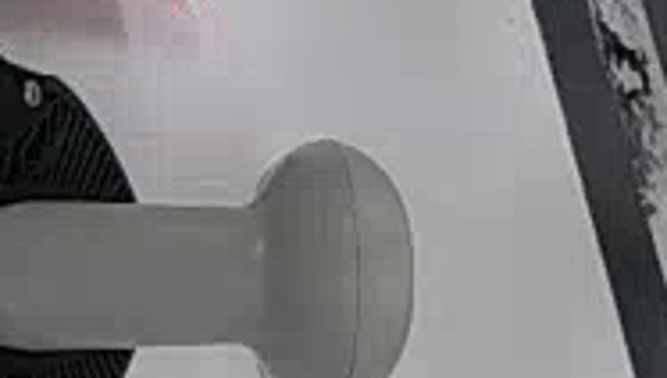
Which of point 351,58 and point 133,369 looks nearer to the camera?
point 133,369

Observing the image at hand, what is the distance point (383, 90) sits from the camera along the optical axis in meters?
0.407

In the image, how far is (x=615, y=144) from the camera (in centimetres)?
224.1

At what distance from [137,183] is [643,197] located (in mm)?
2197

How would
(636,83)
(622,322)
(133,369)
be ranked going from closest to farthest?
(133,369) < (622,322) < (636,83)

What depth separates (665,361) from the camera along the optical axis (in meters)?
2.058

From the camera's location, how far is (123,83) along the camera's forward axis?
30.6cm

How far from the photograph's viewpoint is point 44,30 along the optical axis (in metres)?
0.291

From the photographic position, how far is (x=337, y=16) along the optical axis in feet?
1.317

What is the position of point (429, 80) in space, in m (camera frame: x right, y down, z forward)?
(0.054, -0.060, 0.437)

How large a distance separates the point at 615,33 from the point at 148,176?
2.408 m

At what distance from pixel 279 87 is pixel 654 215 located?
7.067ft

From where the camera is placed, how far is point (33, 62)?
0.283m

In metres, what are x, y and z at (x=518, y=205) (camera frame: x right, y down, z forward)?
(0.110, 0.010, 0.456)

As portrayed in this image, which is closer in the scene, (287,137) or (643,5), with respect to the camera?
(287,137)

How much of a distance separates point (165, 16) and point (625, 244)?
1.996 m

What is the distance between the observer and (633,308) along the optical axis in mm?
2027
